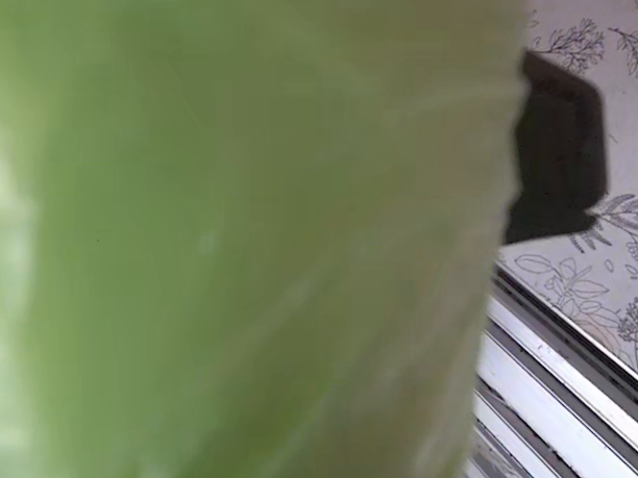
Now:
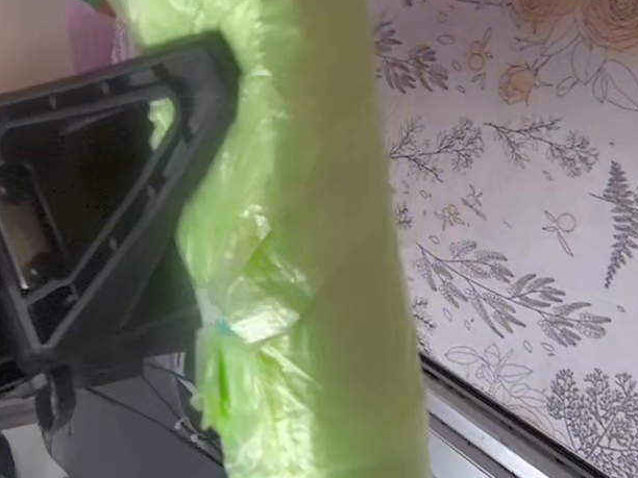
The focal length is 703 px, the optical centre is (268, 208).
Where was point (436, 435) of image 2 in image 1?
[489, 336]
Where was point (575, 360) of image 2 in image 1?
out of view
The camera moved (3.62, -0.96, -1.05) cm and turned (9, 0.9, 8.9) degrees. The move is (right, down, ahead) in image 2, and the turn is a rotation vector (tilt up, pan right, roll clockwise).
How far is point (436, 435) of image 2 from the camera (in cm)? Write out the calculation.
In image 1: (489, 336)
Lens distortion: small, but non-square pixels can throw off triangulation
Depth by eye ≈ 37.7 cm
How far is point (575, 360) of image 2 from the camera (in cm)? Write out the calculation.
In image 1: out of view, so can't triangulate
Depth by eye ≈ 31.1 cm
